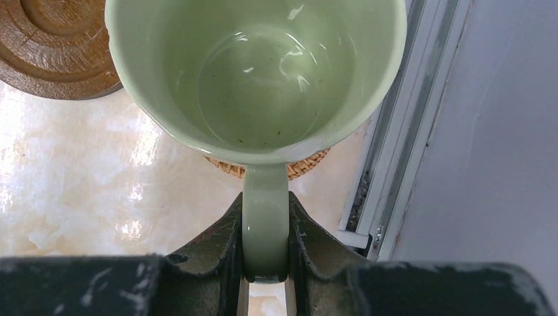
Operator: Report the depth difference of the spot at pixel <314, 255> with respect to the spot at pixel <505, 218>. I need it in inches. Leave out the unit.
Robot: -3.5
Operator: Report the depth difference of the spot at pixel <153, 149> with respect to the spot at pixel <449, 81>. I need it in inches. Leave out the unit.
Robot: -1.9
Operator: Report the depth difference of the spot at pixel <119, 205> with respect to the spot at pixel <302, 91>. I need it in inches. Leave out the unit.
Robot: 1.6
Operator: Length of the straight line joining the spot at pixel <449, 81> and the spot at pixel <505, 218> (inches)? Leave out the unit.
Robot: 4.6
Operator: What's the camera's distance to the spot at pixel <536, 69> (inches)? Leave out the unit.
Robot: 6.9
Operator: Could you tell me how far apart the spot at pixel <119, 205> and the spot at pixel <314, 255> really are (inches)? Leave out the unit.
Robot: 6.2
